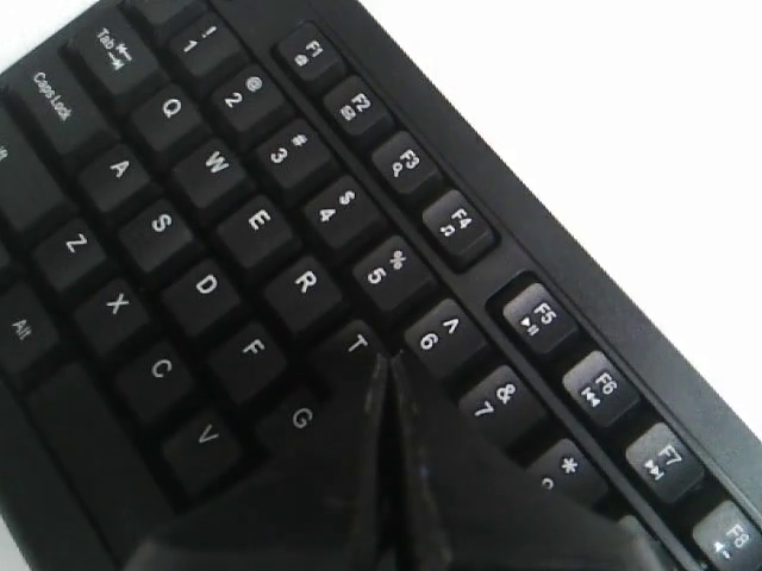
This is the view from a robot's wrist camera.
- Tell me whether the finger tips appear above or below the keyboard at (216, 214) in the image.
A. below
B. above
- A
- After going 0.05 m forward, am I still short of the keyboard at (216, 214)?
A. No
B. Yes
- A
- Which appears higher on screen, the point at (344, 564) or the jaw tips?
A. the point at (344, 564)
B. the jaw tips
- B
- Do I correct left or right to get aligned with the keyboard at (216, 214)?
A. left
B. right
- A
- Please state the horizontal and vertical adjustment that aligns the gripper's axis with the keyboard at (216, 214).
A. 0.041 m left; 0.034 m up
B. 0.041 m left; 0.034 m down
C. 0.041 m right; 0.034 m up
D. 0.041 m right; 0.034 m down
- A
